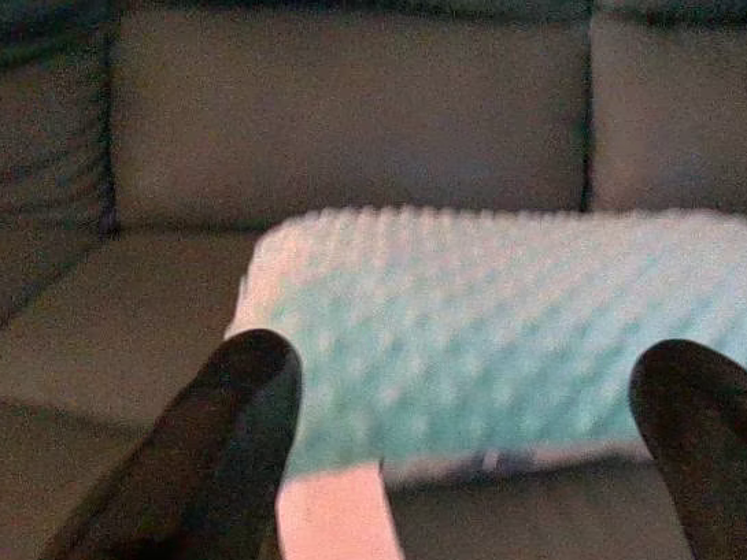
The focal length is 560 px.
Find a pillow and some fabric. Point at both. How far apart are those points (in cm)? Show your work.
Pillow: pixel (469, 342), depth ≈ 27.3 cm
Fabric: pixel (340, 108), depth ≈ 58.0 cm
Offset across the image ≈ 26.5 cm
Depth offset = 58.0 - 27.3 = 30.7 cm
Total distance = sqrt(offset across the image^2 + depth offset^2) = sqrt(26.5^2 + 30.7^2) = 40.6 cm
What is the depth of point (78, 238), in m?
0.560
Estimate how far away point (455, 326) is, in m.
0.276
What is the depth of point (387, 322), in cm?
27.3
